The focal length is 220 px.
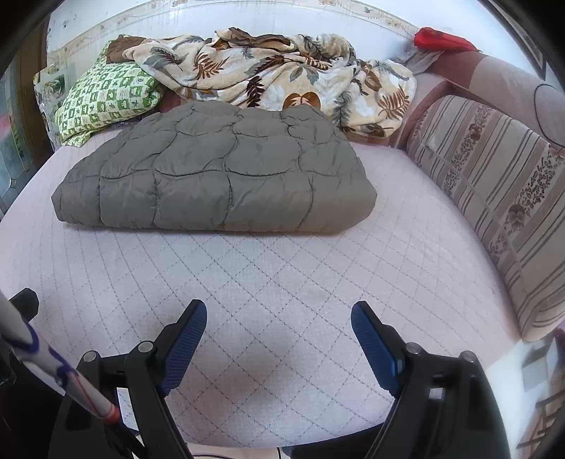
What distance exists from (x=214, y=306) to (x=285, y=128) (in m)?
0.294

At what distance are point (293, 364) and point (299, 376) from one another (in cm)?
1.5

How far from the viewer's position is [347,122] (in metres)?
0.537

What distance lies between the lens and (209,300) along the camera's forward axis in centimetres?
22.8

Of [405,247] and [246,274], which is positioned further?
[405,247]

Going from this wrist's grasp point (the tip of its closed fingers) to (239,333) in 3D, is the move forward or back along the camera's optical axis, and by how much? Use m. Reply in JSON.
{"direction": "forward", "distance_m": 0.079}

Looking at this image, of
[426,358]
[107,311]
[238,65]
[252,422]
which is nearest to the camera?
[426,358]

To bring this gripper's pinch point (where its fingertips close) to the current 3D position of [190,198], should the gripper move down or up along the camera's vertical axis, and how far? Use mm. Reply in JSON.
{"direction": "up", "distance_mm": 90}

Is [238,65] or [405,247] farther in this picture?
[238,65]

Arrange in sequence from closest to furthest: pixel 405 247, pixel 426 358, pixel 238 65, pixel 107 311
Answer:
pixel 426 358 → pixel 107 311 → pixel 405 247 → pixel 238 65

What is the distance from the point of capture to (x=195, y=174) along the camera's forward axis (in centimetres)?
24.0

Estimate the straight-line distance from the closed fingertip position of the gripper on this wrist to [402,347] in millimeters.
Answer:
76

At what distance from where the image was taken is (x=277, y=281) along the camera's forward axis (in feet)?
0.846

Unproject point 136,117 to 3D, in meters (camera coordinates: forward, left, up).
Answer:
(0.527, 0.486, 0.428)

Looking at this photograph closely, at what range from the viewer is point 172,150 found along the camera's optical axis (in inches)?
9.84

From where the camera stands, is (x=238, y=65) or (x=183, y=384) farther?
(x=238, y=65)

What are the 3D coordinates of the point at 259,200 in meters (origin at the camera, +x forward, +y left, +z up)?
(0.250, 0.024, 0.051)

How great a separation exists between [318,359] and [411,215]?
1.127 ft

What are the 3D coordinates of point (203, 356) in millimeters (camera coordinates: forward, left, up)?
(186, 75, -112)

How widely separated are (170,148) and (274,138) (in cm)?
15.2

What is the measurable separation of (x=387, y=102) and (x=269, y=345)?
2.460 feet

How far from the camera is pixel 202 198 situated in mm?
240

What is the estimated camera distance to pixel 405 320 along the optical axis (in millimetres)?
231

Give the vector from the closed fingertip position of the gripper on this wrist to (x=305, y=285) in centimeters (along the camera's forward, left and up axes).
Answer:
(13.0, -3.0, -1.4)

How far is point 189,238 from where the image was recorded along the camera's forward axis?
0.286m

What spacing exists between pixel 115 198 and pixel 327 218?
0.934 feet

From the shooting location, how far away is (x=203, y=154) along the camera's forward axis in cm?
25.3
